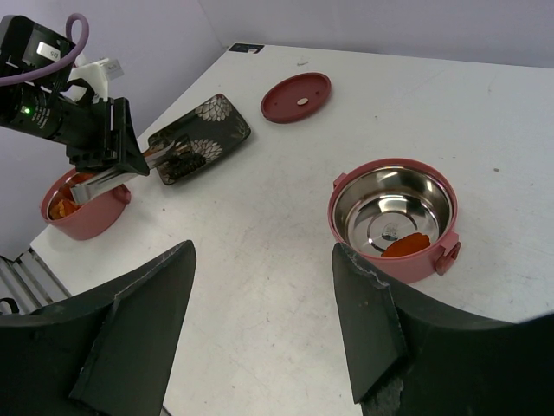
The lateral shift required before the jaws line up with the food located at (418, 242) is 17cm right.
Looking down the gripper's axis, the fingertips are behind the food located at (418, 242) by 15cm.
